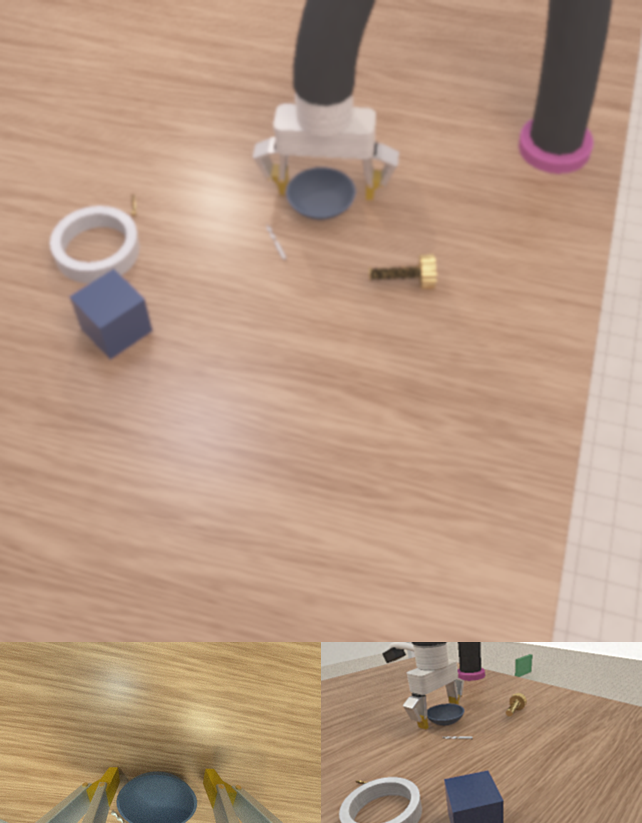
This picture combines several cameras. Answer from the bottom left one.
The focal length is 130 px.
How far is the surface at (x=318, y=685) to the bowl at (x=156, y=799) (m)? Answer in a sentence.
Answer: The segment joining the surface at (x=318, y=685) and the bowl at (x=156, y=799) has a length of 0.188 metres.
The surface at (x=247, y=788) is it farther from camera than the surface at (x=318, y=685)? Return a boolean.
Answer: true
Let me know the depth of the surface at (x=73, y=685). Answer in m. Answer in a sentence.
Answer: The z-distance from the camera to the surface at (x=73, y=685) is 0.109 metres.
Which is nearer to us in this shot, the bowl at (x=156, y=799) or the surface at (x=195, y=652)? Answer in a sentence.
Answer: Between the bowl at (x=156, y=799) and the surface at (x=195, y=652), the one that comes first in depth is the surface at (x=195, y=652).
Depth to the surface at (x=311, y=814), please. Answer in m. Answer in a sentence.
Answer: The camera sees the surface at (x=311, y=814) at a depth of 0.177 metres.
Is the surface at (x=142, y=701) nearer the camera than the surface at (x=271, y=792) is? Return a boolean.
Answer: true
